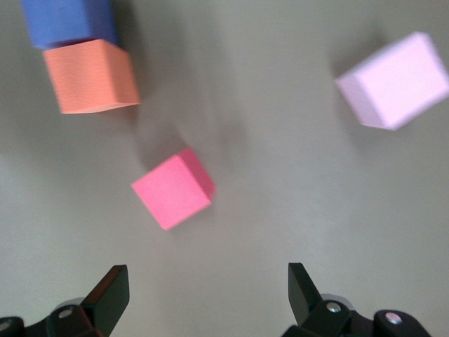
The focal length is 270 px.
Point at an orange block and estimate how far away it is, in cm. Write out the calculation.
Position in the image: (91, 73)
Edge pixels: (53, 85), (131, 68)
Size in pixels = √((131 − 53)² + (85 − 68)²) = 80 px
Physical size ≈ 8.2 cm
Distance from the camera = focal length × physical size / size in pixels = 270 × 8.2 / 80 = 27.7 cm
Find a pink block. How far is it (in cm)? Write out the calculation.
Position in the image: (178, 189)
Edge pixels: (160, 165), (192, 214)
Size in pixels = √((192 − 160)² + (214 − 165)²) = 59 px
Physical size ≈ 6.1 cm
Distance from the camera = focal length × physical size / size in pixels = 270 × 6.1 / 59 = 27.9 cm
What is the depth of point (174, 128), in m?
0.33
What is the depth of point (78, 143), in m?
0.34
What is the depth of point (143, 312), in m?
0.38
